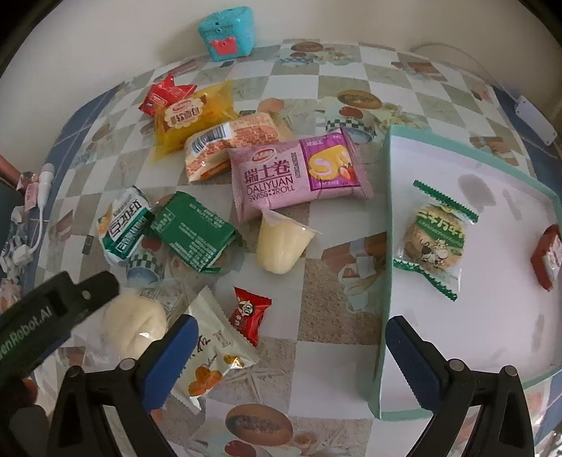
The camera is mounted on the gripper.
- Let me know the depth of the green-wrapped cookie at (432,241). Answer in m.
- ~0.137m
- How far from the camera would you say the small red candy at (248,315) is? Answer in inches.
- ~5.6in
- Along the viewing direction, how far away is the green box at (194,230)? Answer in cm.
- ~16.0cm
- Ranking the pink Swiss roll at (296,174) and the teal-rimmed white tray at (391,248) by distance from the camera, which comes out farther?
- The pink Swiss roll
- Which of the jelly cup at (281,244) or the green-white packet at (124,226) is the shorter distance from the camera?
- The jelly cup
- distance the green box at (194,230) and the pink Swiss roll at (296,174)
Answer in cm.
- ~8.5cm
